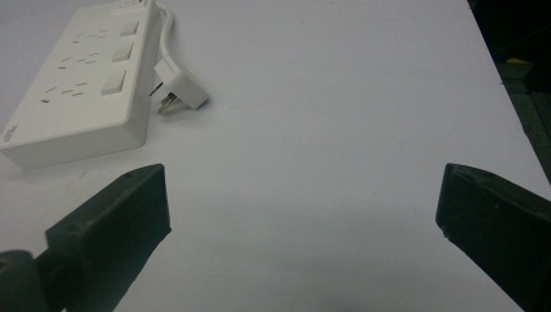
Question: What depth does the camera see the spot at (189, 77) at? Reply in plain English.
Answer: 20.0 centimeters or so.

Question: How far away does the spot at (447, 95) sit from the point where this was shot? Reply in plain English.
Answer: Its depth is about 20.6 centimeters.

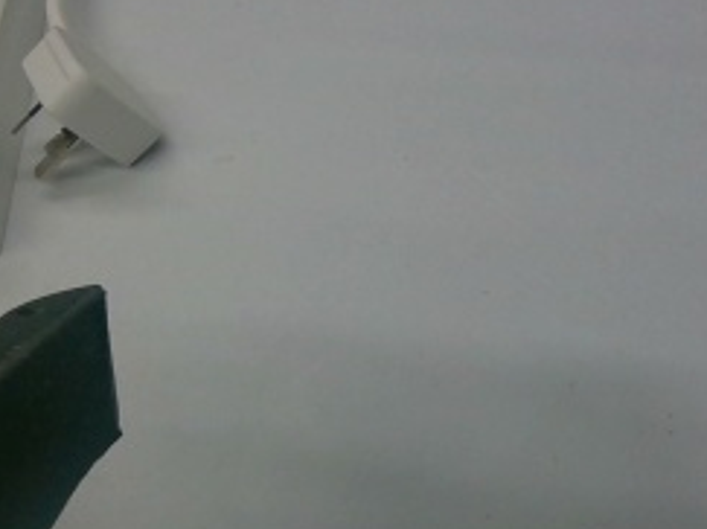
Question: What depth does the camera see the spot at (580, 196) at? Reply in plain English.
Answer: 17.5 centimeters or so.

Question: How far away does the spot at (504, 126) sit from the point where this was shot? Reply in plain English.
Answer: Its depth is about 19.6 centimeters.

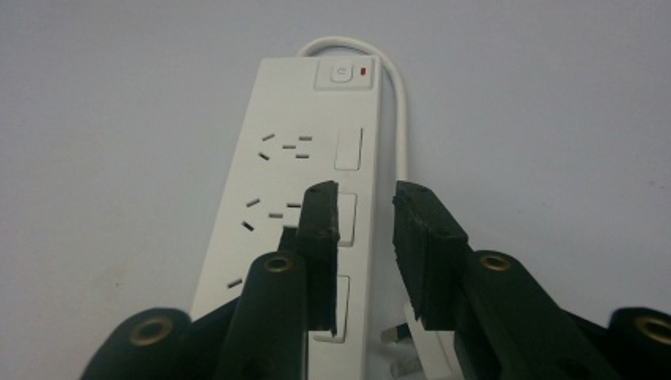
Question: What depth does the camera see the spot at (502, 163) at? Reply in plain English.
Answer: 20.7 centimeters or so.

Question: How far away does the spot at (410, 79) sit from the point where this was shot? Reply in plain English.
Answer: Its depth is about 24.7 centimeters.

